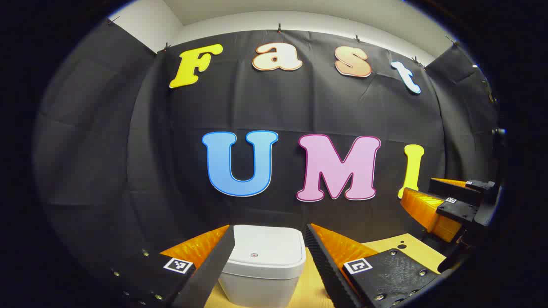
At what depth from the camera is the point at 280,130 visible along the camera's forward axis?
2.045ft

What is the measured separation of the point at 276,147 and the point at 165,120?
22.69 inches

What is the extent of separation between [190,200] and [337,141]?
29.15 inches

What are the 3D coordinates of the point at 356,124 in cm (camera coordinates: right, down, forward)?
(35.3, -14.3, 60.1)

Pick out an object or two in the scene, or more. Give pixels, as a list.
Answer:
- white garbage bin [260,286]

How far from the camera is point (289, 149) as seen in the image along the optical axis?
623mm

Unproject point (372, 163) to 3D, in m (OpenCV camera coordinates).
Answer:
(0.426, 0.043, 0.589)

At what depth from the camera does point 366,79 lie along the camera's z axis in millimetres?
608

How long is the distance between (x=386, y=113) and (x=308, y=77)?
40.3cm

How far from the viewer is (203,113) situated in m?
0.635

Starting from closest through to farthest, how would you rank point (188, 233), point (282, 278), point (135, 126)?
1. point (282, 278)
2. point (135, 126)
3. point (188, 233)

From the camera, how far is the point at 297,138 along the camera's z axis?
24.42 inches

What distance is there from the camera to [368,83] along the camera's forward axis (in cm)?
60.6

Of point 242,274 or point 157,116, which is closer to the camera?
point 242,274

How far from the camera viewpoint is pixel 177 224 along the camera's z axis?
0.673 m

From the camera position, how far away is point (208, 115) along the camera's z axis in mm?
635

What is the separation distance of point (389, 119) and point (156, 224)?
1.321 meters

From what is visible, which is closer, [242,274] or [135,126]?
[242,274]
